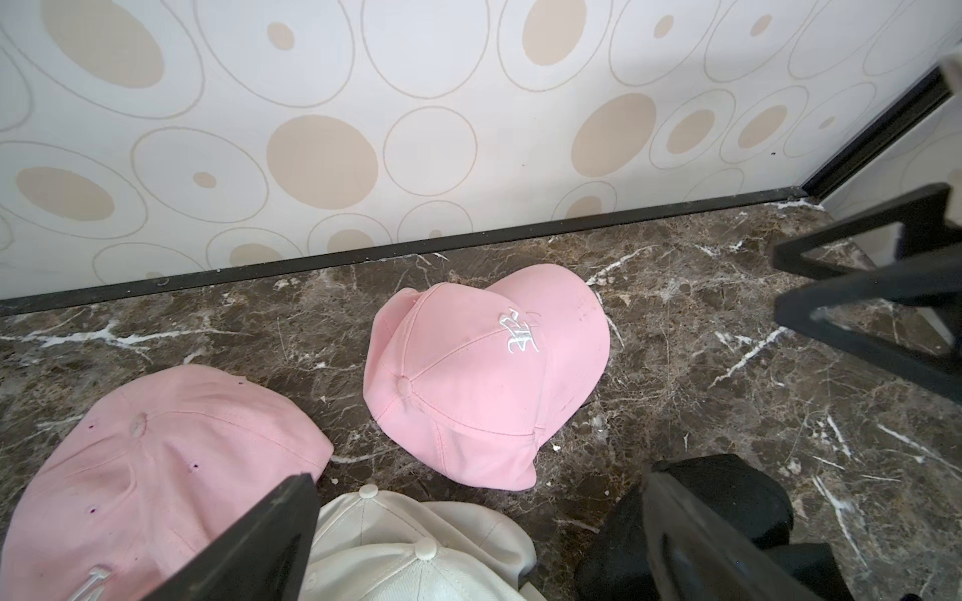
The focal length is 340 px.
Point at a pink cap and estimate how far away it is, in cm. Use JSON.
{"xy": [486, 364], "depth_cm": 27.1}
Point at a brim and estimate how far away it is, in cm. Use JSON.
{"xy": [552, 295], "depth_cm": 36.2}
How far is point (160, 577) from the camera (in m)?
0.222
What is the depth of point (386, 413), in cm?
29.7
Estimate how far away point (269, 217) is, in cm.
38.0
